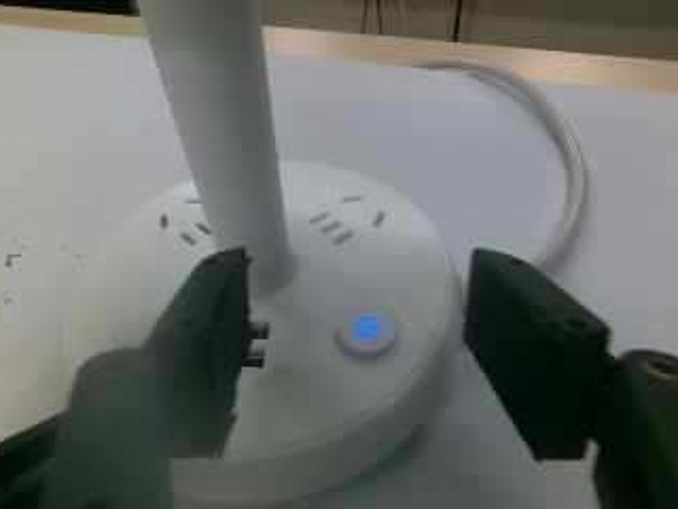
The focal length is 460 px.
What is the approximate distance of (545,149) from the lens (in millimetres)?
231

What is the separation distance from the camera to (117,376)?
0.07 meters

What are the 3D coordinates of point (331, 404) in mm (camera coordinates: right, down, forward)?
(-2, 34, 106)

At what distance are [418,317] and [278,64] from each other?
0.829 feet

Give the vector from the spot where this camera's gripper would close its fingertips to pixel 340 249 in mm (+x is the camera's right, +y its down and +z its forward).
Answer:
(-3, -8, 29)

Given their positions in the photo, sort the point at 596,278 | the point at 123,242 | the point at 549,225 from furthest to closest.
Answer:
the point at 549,225
the point at 596,278
the point at 123,242

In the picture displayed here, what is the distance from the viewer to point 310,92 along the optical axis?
11.23 inches

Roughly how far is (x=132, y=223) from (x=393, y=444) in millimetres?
110

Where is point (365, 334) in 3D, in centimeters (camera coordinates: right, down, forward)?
(0.7, 2.0, 11.7)

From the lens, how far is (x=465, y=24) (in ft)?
4.32

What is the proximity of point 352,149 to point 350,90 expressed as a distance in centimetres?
6.7

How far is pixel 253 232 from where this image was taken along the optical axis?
118 mm

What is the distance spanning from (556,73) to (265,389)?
0.32 meters

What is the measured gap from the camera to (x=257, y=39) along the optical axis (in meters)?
0.09

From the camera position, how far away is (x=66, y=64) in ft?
1.10

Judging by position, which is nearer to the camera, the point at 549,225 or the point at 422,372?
the point at 422,372

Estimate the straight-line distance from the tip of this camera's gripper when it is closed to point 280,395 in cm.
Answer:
3.2

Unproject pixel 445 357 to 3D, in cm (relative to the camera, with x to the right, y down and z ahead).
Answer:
(2.8, 2.7, 12.2)

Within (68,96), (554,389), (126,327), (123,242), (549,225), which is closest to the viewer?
(554,389)

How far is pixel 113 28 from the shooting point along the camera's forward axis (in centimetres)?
41.0

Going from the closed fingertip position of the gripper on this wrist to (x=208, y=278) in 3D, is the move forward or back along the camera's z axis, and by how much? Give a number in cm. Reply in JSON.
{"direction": "back", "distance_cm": 2.8}

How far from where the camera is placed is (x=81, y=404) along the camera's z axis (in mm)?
61

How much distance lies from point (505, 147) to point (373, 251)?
12.9 cm

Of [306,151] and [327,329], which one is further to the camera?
[306,151]

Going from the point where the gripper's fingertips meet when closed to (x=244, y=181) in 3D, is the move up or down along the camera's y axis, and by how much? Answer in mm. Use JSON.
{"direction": "up", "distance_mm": 24}

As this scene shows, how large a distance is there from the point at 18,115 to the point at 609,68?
40.1 cm

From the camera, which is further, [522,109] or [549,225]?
[522,109]
